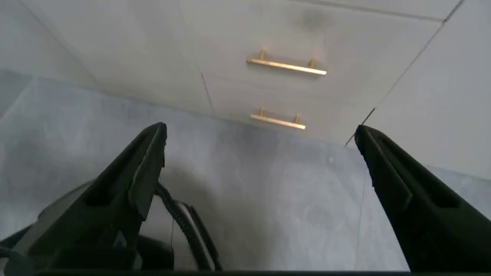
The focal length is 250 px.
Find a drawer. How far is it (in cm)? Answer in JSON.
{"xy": [364, 45], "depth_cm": 38.6}
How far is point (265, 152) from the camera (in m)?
0.821
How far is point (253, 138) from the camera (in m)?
0.844
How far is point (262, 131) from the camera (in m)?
0.852
